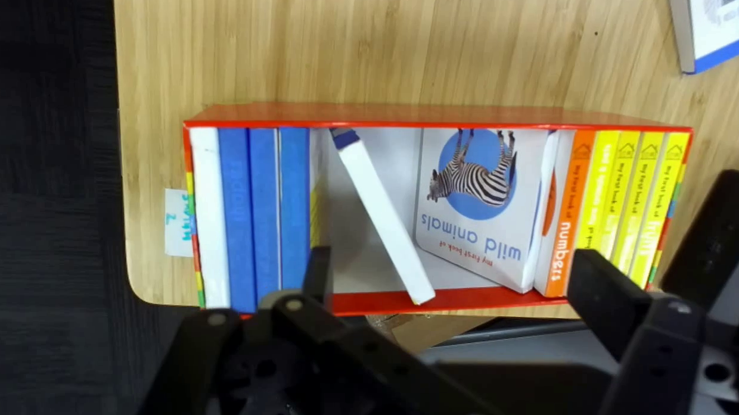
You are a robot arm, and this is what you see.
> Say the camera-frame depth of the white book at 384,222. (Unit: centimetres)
22.6
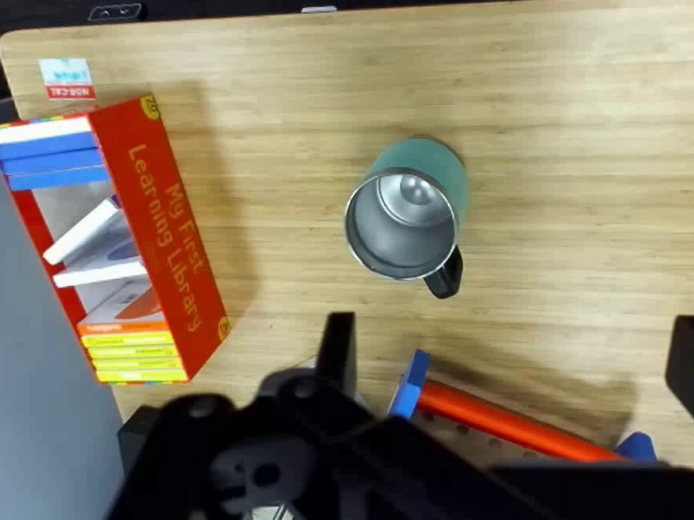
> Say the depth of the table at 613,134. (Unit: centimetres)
46.1
